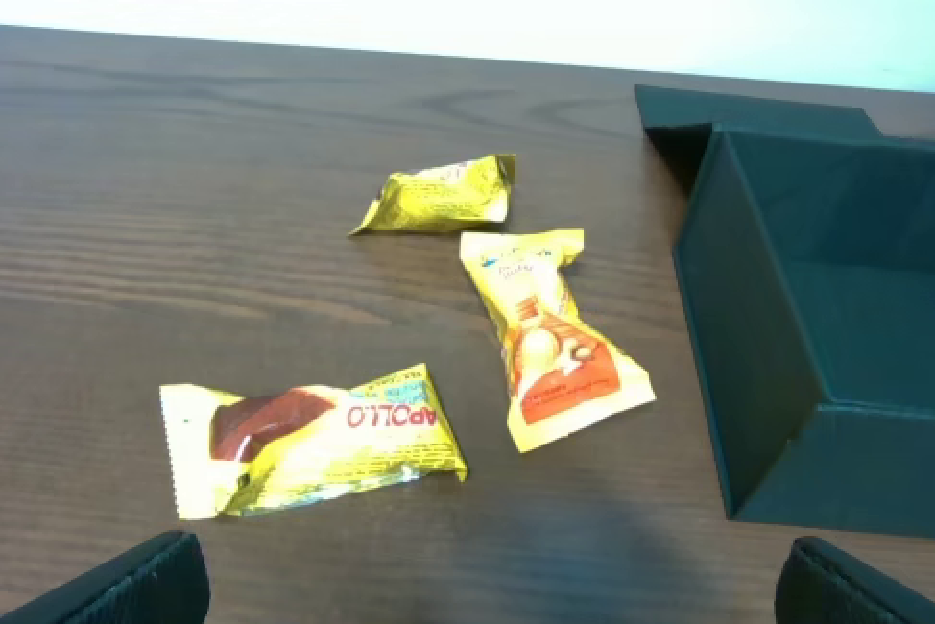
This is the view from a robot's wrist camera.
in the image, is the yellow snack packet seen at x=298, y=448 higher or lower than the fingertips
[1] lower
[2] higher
[2] higher
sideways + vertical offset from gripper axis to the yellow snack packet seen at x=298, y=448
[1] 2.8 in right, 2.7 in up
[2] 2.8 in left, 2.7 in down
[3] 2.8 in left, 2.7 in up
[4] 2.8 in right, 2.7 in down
[2] 2.8 in left, 2.7 in down
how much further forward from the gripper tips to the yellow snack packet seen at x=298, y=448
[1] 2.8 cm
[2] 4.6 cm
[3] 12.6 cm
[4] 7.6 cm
[3] 12.6 cm
